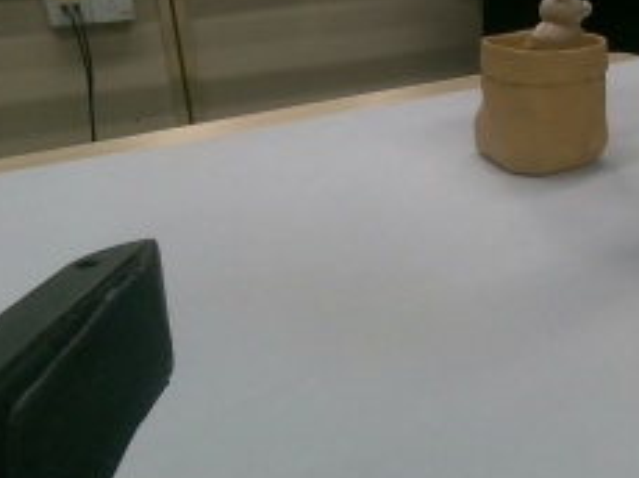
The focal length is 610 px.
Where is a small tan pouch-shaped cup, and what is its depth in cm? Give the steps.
Location: (545, 101)
Endpoints: (541, 51), (541, 173)
Size in pixels = 173 - 51 = 122 px
Actual size: about 7.4 cm
Distance = focal length * actual size / size in pixels = 610 * 7.4 / 122 = 37.0 cm
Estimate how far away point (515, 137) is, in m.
0.37
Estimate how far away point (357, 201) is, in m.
0.35
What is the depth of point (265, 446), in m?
0.20
